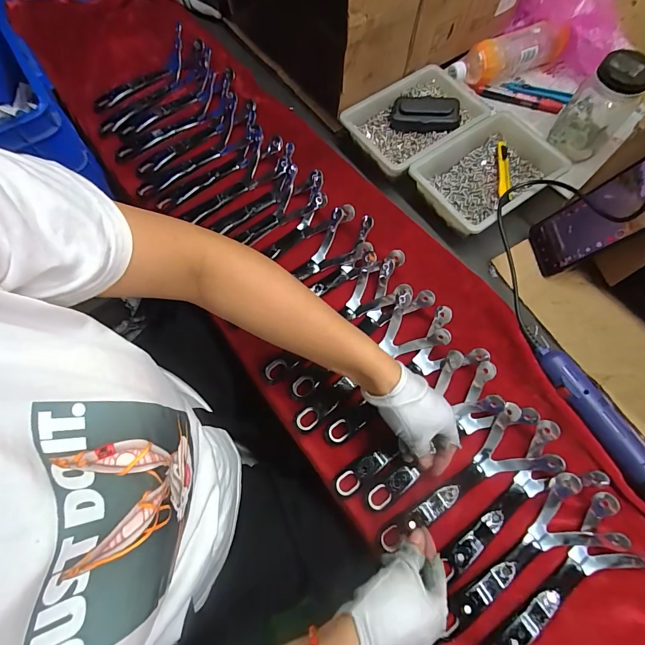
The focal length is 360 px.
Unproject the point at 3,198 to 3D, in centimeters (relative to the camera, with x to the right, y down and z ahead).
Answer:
(-16.9, -6.6, 19.5)

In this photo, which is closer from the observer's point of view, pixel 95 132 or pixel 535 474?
pixel 535 474

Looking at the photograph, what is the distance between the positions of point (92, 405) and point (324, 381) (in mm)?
286

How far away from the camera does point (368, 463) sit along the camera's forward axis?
43.0 cm

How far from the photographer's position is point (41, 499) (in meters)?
0.17

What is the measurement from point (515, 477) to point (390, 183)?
455mm

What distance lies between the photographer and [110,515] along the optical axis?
20.4 centimetres

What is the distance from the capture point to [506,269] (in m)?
0.52

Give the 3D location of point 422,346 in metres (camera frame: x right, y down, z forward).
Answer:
(0.133, 0.032, 0.475)

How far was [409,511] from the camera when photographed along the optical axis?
412 mm

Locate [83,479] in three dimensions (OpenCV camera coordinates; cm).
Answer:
(-13.1, 8.6, 19.9)

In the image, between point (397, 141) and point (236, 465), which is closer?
point (236, 465)

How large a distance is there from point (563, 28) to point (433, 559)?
0.84 metres

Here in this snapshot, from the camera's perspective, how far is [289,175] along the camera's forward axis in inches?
22.40

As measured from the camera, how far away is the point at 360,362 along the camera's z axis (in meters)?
0.34

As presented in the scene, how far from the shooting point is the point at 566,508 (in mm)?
409

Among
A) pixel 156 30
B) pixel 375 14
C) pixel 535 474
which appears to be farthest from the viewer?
pixel 156 30

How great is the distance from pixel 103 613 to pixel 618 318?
0.61 metres

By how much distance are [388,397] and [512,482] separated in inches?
8.56

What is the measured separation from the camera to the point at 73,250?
0.23 m

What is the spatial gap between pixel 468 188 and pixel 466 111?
0.13 meters

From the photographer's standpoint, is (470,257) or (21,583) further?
(470,257)

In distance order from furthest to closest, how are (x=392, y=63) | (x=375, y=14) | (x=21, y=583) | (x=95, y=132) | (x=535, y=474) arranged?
1. (x=95, y=132)
2. (x=392, y=63)
3. (x=375, y=14)
4. (x=535, y=474)
5. (x=21, y=583)
